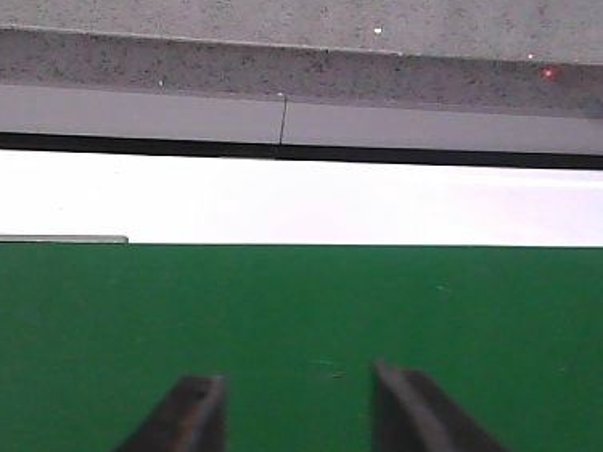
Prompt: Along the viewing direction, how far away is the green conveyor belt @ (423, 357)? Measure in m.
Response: Approx. 0.365m.

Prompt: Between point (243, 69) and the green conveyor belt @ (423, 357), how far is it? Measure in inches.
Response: Approx. 10.5in.

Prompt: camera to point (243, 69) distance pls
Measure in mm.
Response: Approx. 547mm.

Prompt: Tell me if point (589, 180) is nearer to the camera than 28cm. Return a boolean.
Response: False

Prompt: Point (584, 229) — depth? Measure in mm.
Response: Approx. 575mm.

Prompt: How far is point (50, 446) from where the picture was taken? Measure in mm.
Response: Approx. 306mm.

